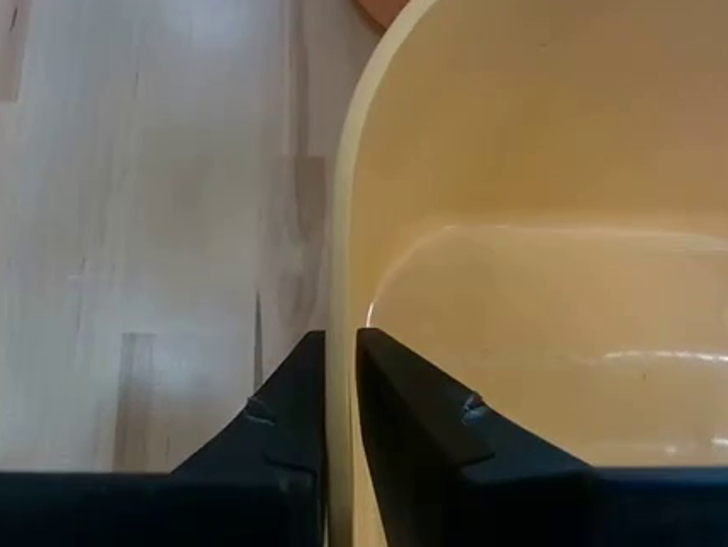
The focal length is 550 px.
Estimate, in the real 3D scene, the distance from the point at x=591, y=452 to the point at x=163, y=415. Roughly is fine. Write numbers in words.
One hundred forty millimetres.

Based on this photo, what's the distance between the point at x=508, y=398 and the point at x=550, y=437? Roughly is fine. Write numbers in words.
Eighteen millimetres.

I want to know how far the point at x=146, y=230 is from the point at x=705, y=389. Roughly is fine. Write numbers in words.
One hundred ninety-seven millimetres.

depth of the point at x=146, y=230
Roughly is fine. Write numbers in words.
One hundred eighty-two millimetres.

